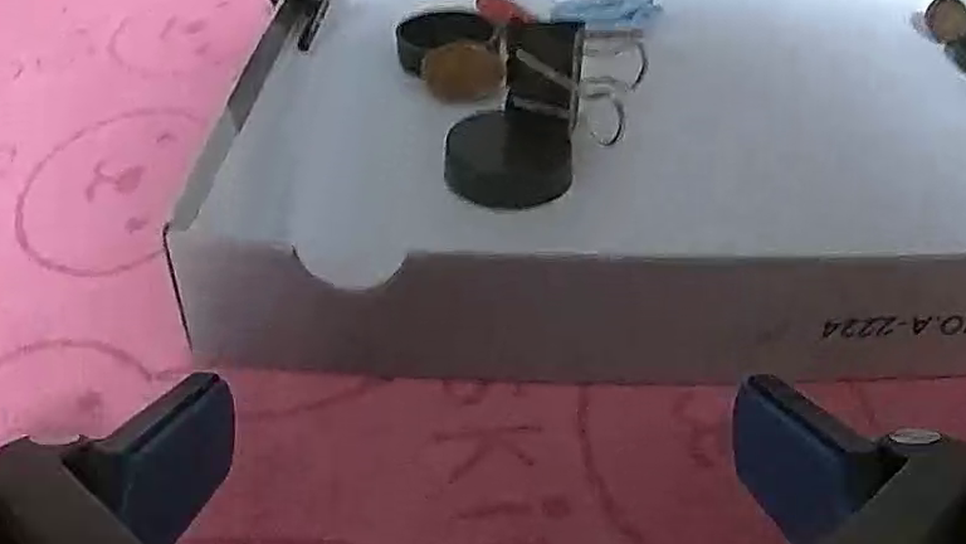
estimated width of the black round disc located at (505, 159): 1.3 inches
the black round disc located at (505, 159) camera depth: 9.4 inches
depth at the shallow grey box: 9.5 inches
